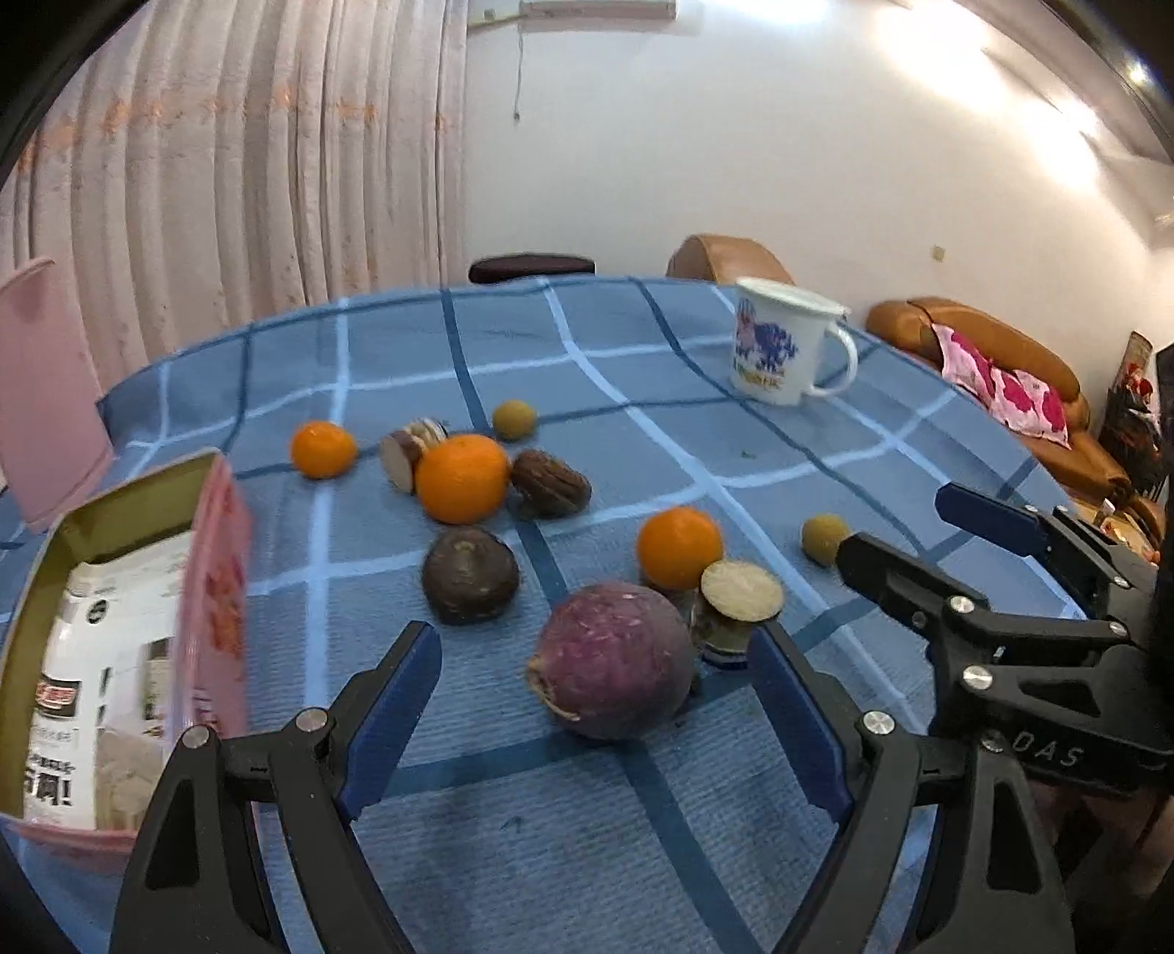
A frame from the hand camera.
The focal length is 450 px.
Of the blue checked table at pixel (734, 867) and the orange at pixel (679, 547), the more remote from the camera is the orange.
Measured across, the purple fruit at pixel (613, 660) comes to 47 mm.
